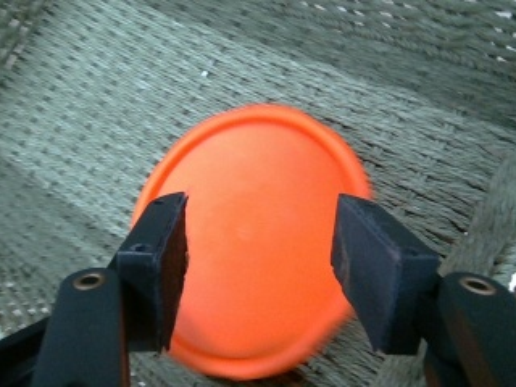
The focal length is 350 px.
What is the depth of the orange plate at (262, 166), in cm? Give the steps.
Real size: about 14.5 cm
Opposite edges: (227, 113), (295, 365)
Size in the image = sqrt((295 - 227)^2 + (365 - 113)^2) = 261 px
Depth = focal length * real size / size in the image = 350 * 14.5 / 261 = 19.4 cm
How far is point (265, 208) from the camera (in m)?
0.199
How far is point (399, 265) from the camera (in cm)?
6.9
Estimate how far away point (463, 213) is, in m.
0.182
